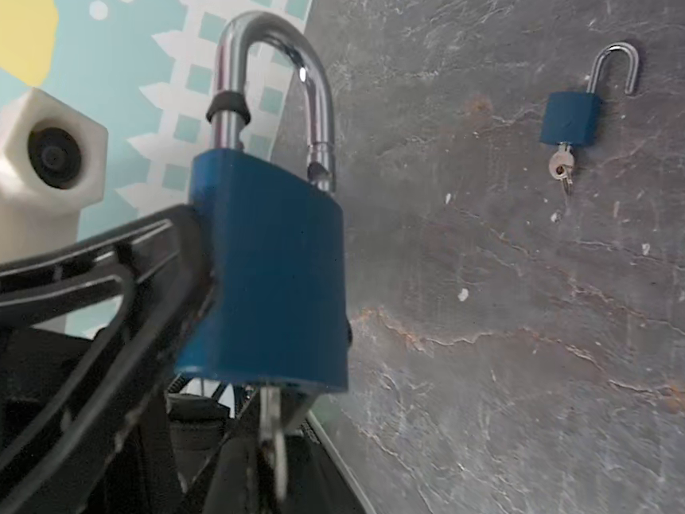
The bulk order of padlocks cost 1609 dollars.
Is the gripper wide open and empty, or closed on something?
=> The gripper is closed on a padlock.
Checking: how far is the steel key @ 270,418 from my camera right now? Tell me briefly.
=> The scene depth at the steel key @ 270,418 is 3.8 inches.
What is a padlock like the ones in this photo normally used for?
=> It is used to secure things such as gates, lockers or chests so that others can't open them.
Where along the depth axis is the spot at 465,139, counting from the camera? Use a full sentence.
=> Looking through the camera, the spot at 465,139 is about 13.9 inches away.
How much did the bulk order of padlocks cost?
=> The bulk order cost 1609 dollars.
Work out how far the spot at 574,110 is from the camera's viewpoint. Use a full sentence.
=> Looking through the camera, the spot at 574,110 is about 11.0 inches away.
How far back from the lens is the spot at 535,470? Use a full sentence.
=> From the look of it, the spot at 535,470 is 11.5 inches from the camera.
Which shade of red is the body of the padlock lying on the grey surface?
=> It's not red; it's blue.
